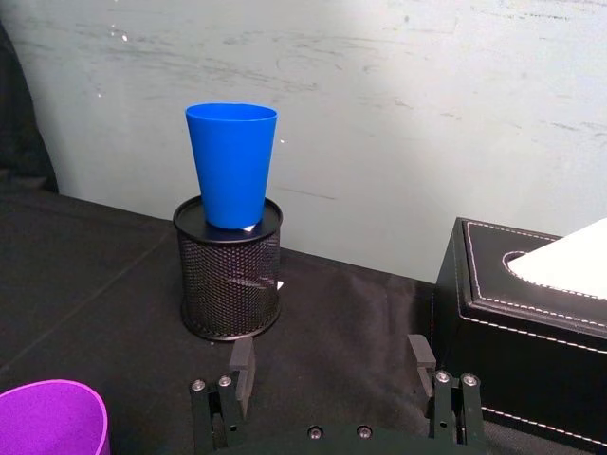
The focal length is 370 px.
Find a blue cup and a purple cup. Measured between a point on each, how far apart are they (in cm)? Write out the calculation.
Blue cup: pixel (230, 135), depth ≈ 23.5 cm
Purple cup: pixel (58, 416), depth ≈ 21.4 cm
Gap across the image ≈ 19.3 cm
Depth gap = 23.5 − 21.4 = 2.1 cm
Total distance = √(gap across the image² + depth gap²) = √(19.3² + 2.1²) = 19.4 cm
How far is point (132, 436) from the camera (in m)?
0.232
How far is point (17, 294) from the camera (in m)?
0.335
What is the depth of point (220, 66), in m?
0.642
